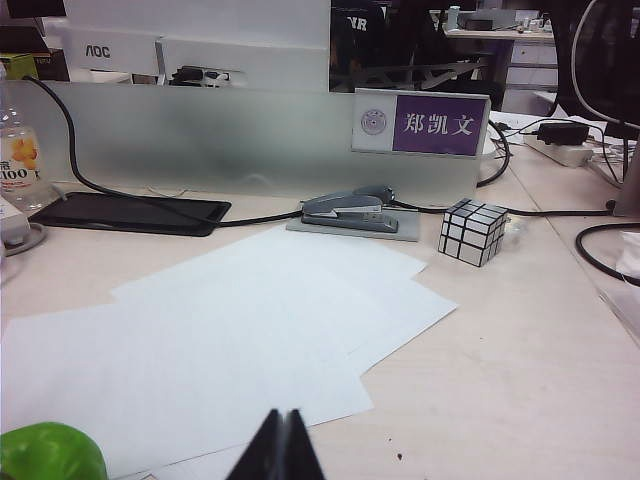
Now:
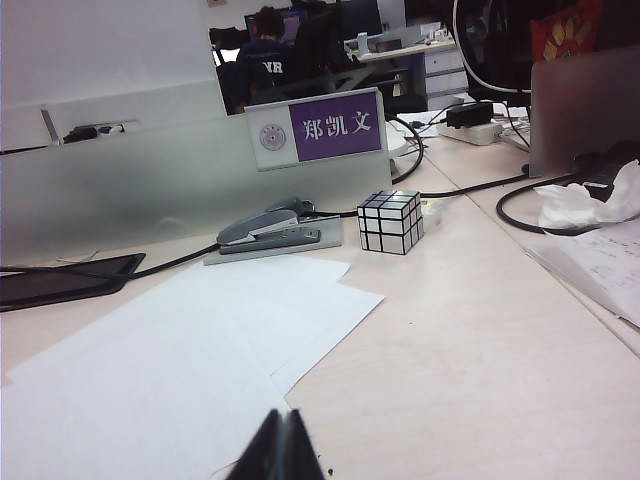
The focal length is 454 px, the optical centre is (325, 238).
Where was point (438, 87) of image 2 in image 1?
[519, 79]
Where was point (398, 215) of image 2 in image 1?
[484, 230]
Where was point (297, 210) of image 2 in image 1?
[383, 199]
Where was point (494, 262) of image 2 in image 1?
[567, 297]
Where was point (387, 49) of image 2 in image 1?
[476, 28]
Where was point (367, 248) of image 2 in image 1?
[443, 251]
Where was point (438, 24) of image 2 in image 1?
[535, 13]
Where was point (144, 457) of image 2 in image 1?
[236, 400]
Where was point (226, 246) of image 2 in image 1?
[308, 216]
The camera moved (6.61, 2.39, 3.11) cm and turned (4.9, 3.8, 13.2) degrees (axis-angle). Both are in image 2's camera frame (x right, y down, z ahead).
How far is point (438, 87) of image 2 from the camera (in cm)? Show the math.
In image 1: (519, 79)
Lens distortion: small
With the camera's turn undone = (519, 79) rotated by (-4.9, -3.8, -13.2) degrees = (445, 90)
Shift in x = 445 − 438 = 7 px, too small to triangulate
Depth by eye ≈ 357.3 cm
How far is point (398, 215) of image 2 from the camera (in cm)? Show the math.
In image 1: (484, 230)
Lens distortion: small
With the camera's turn undone = (484, 230) rotated by (-4.9, -3.8, -13.2) degrees = (450, 236)
Shift in x = 450 − 398 = 52 px
Pixels from centre = 450 − 325 = 125 px
Depth = (focal length × move right − pixels from centre × move ahead) ÷ shift = (454 × 6.61 − 125 × 3.11) ÷ 52 = (3000.94 − 388.75) ÷ 52 = 2612.19 ÷ 52 = 50.2 cm
